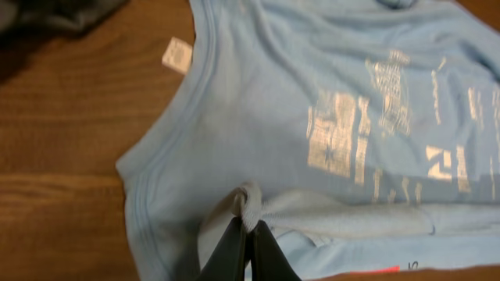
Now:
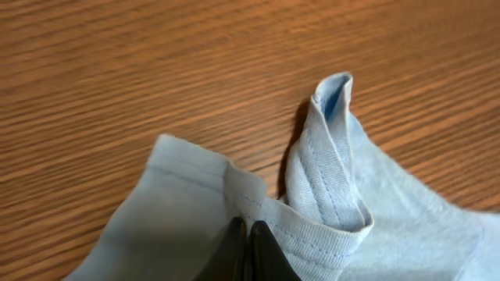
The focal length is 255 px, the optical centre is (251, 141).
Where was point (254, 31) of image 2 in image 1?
out of view
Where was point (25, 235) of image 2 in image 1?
out of view
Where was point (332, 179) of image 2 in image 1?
out of view
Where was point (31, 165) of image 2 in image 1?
out of view
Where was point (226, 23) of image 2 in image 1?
out of view
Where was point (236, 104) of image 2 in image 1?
out of view
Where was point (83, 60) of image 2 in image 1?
out of view
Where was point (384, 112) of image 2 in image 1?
out of view
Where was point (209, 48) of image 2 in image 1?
out of view
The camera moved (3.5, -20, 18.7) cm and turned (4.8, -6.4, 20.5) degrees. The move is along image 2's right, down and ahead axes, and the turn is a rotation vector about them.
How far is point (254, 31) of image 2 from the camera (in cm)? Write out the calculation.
Same point in image 1: out of view, so can't triangulate
Depth ≈ 14.2 cm
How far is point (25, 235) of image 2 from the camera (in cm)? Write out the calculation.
Same point in image 1: out of view, so can't triangulate
Depth ≈ 10.1 cm
